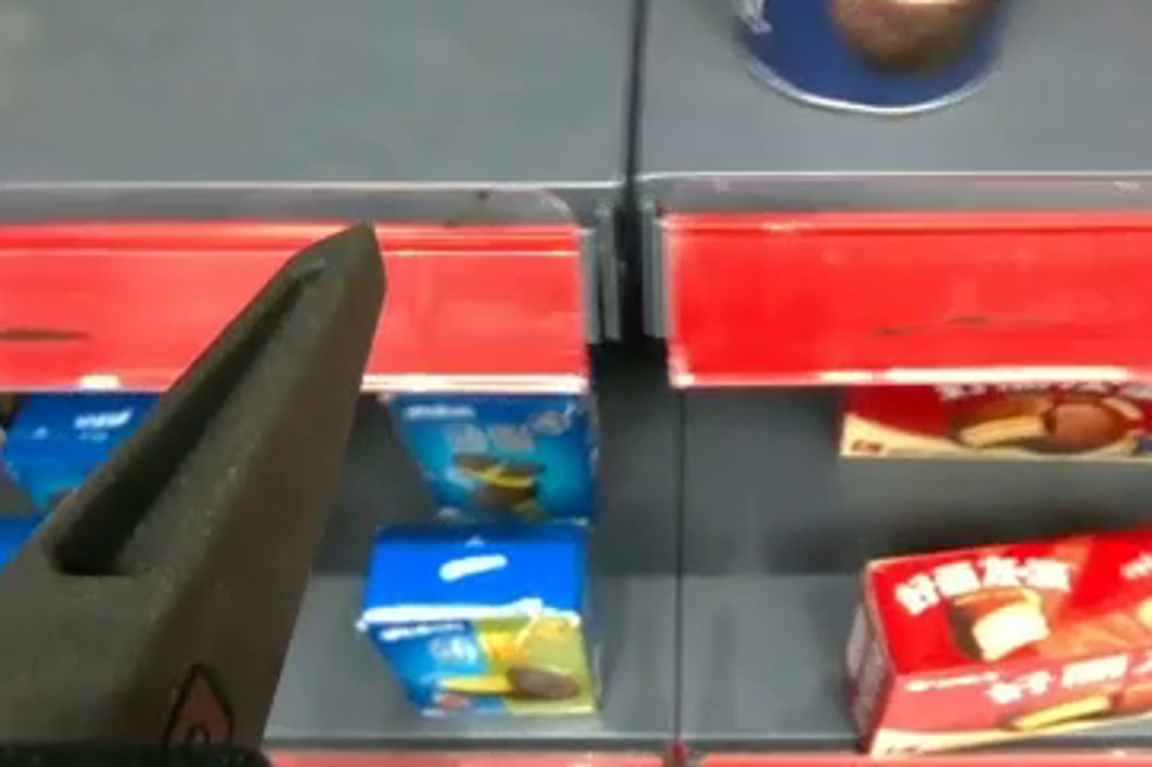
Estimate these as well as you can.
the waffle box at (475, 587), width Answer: About 10.0 centimeters, judging by the image.
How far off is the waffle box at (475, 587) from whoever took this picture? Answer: Maybe 46.3 centimeters.
